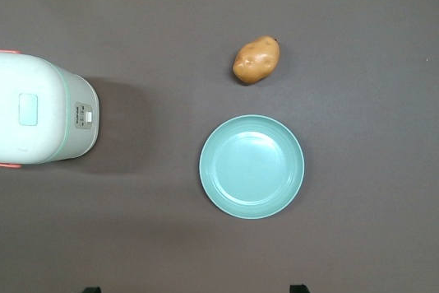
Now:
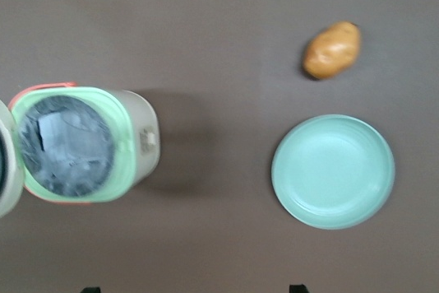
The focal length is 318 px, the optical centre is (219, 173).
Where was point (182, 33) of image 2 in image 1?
[130, 31]
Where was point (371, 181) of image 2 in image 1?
[286, 178]
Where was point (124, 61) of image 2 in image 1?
[75, 49]
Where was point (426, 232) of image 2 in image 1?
[333, 229]
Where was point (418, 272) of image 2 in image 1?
[326, 268]
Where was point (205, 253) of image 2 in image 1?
[132, 238]
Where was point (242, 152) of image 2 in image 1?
[174, 143]
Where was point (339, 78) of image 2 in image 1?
[264, 85]
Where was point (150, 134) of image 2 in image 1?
[89, 112]
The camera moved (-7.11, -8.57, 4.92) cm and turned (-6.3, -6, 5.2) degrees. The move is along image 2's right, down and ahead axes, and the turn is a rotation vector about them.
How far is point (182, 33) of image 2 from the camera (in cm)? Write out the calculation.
Same point in image 1: (130, 31)
Lens distortion: small
With the camera's turn undone = (130, 31) rotated by (6.3, 6, -5.2) degrees = (147, -1)
Shift in x = 147 - 182 = -35 px
Pixels from centre = 147 - 219 = -72 px
Depth = (focal length * move right - pixels from centre * move ahead) / shift = (318 * (-7.11) - (-72) * 4.92) / (-35) = (-2260.98 - (-354.24)) / (-35) = -1906.74 / (-35) = 54.5 cm
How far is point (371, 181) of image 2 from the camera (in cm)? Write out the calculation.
Same point in image 1: (286, 178)
Lens distortion: small
With the camera's turn undone = (286, 178) rotated by (6.3, 6, -5.2) degrees = (321, 135)
Shift in x = 321 - 371 = -50 px
Pixels from centre = 321 - 219 = 102 px
Depth = (focal length * move right - pixels from centre * move ahead) / shift = (318 * (-7.11) - 102 * 4.92) / (-50) = (-2260.98 - 501.84) / (-50) = -2762.82 / (-50) = 55.3 cm
